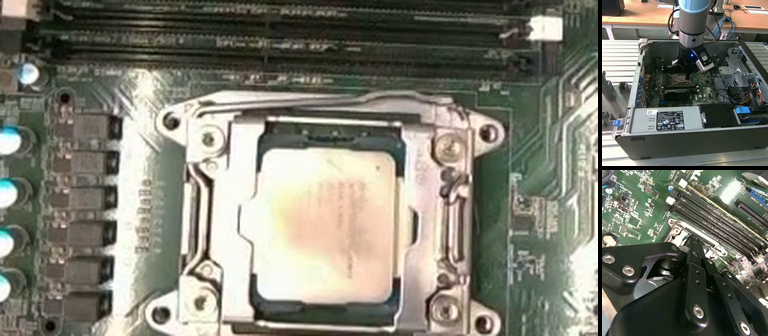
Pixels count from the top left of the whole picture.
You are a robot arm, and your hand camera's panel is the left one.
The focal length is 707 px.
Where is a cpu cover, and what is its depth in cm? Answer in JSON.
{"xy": [456, 214], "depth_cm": 20.3}
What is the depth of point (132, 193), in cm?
20.5
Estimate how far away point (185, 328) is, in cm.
20.1
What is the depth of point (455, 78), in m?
0.211
